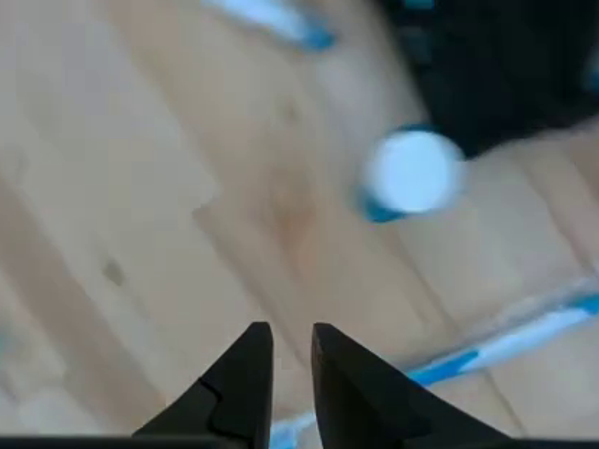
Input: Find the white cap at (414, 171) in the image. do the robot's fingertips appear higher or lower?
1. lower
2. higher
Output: 1
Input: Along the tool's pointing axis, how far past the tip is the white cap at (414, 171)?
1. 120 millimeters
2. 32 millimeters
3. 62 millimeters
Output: 2
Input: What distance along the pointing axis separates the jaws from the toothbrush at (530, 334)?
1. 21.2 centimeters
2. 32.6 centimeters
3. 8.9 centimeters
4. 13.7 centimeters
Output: 3
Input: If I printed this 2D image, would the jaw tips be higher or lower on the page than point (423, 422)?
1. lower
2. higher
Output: 2
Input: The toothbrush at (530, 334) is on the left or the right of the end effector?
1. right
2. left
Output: 1
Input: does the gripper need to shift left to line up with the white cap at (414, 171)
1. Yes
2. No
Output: 2
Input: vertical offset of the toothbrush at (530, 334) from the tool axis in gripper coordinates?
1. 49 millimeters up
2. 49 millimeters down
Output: 2
